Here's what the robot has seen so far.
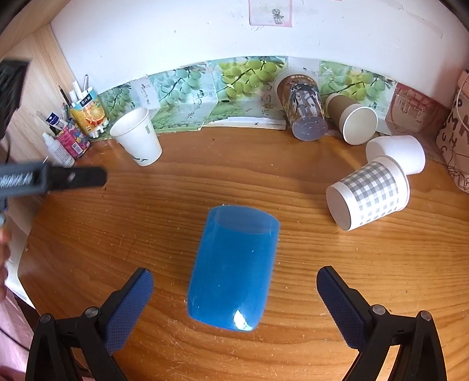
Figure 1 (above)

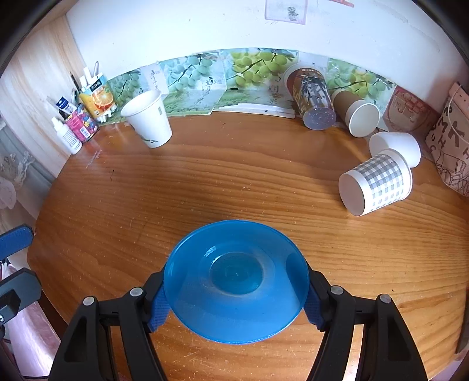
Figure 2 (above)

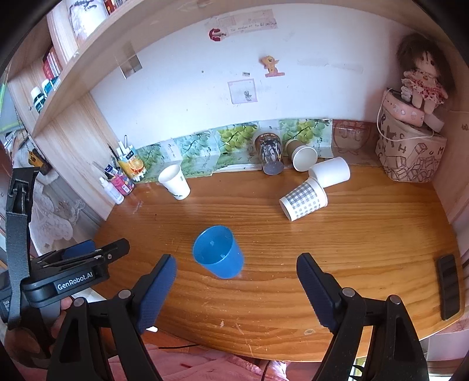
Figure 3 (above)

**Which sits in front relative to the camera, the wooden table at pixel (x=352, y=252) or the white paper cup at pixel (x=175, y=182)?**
the wooden table

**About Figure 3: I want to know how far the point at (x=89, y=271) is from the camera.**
approx. 9.8 cm

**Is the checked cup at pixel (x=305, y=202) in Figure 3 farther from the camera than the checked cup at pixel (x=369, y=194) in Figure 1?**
yes

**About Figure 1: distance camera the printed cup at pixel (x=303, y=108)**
approx. 25.7 cm

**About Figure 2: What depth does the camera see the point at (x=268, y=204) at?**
approx. 21.2 cm

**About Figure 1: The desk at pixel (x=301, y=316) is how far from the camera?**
approx. 15.5 cm

